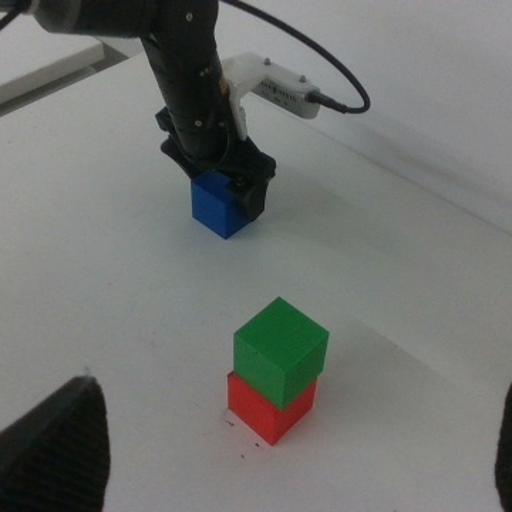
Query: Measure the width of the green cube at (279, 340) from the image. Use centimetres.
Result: 6.8 centimetres
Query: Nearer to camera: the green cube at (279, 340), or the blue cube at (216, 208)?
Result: the green cube
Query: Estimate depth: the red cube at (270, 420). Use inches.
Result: 19.4 inches
